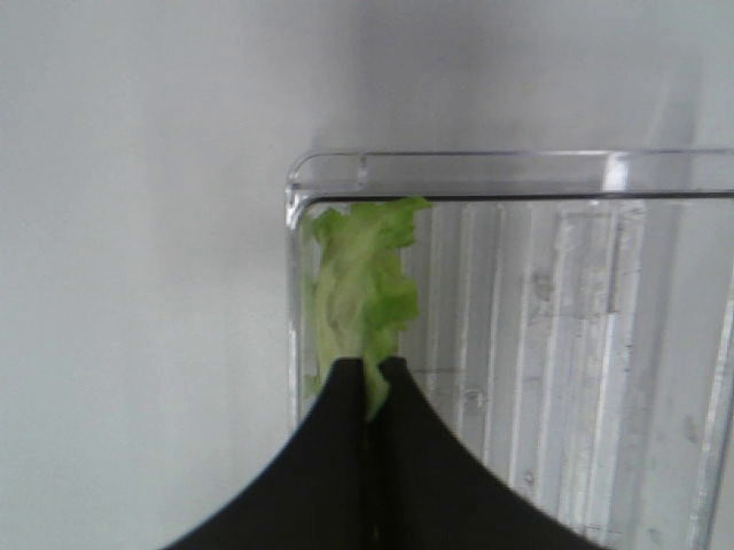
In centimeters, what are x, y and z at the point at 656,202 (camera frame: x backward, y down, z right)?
(-21.0, -1.8, 10.7)

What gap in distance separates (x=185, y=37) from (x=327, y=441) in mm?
152

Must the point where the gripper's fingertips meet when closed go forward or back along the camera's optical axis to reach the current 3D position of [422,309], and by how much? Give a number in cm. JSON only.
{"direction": "forward", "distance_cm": 9.2}

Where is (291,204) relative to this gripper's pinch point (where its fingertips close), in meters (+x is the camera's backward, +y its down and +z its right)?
(-0.080, -0.048, -0.026)

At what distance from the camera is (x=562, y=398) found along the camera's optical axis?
225 millimetres

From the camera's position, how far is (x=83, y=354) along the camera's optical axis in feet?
0.679

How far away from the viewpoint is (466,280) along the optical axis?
0.695 feet

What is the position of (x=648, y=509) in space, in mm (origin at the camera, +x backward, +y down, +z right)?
(-240, 109, 119)

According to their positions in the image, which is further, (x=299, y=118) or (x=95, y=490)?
(x=95, y=490)

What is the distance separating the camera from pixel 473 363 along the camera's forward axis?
219mm

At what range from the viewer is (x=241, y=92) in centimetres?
19.2

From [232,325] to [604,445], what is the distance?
0.155m

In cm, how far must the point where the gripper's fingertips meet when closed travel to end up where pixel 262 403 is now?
10.7

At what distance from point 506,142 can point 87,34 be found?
0.474 ft

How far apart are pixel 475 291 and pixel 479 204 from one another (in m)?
0.033

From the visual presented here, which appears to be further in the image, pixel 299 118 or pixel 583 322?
pixel 583 322

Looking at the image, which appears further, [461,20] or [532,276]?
[532,276]

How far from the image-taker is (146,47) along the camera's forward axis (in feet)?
0.613

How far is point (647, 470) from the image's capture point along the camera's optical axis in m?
0.235

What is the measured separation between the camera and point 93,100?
0.189m

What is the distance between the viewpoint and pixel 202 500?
223 mm

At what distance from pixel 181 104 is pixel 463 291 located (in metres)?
0.120

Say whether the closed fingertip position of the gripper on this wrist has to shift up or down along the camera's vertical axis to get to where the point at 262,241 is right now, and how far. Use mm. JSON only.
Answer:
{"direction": "up", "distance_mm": 35}

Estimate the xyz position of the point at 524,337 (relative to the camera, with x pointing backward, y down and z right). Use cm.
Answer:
(-21.8, 3.4, 6.1)

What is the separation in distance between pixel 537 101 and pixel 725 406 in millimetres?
148
